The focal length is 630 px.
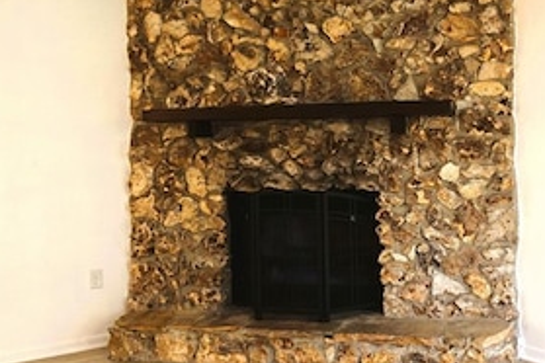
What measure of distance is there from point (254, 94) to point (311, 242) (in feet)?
3.18

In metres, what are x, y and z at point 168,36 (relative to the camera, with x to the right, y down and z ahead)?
(-0.62, -0.91, 3.97)

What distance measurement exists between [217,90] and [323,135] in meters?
0.72

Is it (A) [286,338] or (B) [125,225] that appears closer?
(A) [286,338]

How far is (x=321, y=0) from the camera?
3.74 m

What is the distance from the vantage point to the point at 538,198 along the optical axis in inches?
133

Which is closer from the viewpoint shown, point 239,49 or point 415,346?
point 415,346

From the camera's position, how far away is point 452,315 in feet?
11.7

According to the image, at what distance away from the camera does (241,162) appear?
13.0 feet

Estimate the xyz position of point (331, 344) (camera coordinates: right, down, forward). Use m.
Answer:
(0.33, 0.86, 3.42)

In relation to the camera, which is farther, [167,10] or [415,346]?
[167,10]

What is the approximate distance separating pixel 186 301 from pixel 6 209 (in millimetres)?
1145

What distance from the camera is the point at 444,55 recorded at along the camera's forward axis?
3.51 metres

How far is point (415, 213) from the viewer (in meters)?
3.61

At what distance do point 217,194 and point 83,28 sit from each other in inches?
50.8

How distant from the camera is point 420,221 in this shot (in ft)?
11.8

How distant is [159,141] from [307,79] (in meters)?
1.00

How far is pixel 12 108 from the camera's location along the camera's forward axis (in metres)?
3.81

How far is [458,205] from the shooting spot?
353 cm

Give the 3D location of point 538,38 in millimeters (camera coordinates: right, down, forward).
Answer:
(1489, -803, 3299)

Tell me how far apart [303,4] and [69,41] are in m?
1.41
